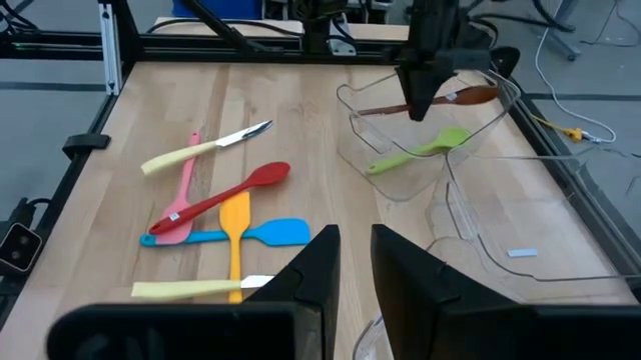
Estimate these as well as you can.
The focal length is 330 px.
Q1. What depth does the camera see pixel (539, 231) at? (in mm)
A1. About 456 millimeters.

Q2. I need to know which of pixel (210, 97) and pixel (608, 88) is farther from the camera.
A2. Pixel (608, 88).

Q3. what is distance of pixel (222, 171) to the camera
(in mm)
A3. About 480 millimeters.

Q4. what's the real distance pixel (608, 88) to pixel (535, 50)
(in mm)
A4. About 632 millimeters.

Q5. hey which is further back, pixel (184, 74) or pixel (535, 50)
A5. Pixel (535, 50).

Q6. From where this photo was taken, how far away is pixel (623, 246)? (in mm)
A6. About 432 millimeters.

